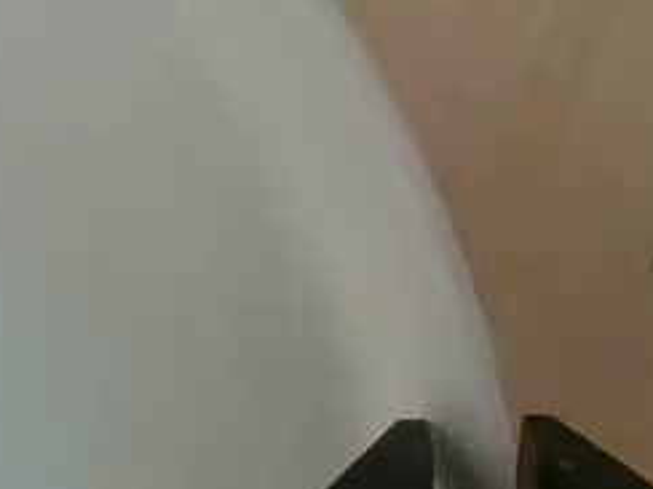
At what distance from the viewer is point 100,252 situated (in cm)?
11.6

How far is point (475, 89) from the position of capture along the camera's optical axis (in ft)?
0.374

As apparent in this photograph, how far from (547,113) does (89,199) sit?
61 millimetres

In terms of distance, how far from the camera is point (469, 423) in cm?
11.0

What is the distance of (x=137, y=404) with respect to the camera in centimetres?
11.6

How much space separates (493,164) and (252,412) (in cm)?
4.5

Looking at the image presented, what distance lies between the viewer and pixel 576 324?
0.113 metres

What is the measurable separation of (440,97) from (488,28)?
11 mm

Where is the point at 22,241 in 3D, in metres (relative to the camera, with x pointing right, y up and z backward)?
(-0.040, 0.000, -0.118)

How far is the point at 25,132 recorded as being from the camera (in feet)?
0.386

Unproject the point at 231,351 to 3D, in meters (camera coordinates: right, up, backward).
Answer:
(-0.012, -0.014, -0.113)

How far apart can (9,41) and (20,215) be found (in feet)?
0.073

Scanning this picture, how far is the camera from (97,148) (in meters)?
0.116

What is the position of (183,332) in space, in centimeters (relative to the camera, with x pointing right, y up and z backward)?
(-1.8, -1.2, -11.5)

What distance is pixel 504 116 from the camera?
114 mm

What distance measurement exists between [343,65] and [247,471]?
0.180 ft

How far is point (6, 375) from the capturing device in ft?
0.393
